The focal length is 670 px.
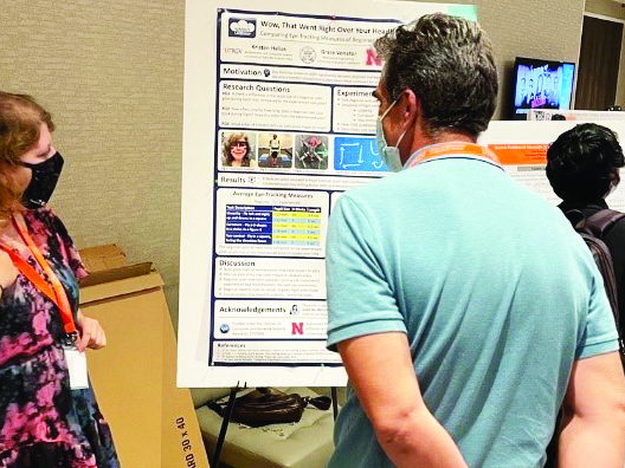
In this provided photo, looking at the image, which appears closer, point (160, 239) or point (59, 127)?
point (59, 127)

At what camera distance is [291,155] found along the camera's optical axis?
6.08ft

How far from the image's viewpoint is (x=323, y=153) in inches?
73.7

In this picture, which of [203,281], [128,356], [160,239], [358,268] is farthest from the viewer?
[160,239]

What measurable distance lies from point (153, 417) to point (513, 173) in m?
1.58

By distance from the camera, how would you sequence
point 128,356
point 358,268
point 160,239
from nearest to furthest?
point 358,268, point 128,356, point 160,239

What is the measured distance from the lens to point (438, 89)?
3.08 feet

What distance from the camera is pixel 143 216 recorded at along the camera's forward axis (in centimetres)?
268

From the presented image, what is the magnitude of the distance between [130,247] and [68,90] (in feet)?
2.14

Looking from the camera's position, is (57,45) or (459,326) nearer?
(459,326)

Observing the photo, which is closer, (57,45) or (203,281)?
(203,281)

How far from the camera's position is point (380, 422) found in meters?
0.84

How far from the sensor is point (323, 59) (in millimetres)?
1844

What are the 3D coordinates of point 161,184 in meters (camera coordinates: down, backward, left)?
(-0.20, -2.72, 0.61)

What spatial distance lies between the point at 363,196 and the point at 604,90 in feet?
30.7

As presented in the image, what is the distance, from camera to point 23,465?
4.17ft

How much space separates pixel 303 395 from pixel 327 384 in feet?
3.62

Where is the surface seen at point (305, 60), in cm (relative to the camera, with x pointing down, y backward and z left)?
(-47, -183, 2)

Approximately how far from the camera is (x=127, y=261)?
2.65 meters

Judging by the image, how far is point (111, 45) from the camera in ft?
8.07

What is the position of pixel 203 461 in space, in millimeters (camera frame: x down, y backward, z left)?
(845, -2490, 406)

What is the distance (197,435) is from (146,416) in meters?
0.25

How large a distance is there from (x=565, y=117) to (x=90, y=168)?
2.04 m
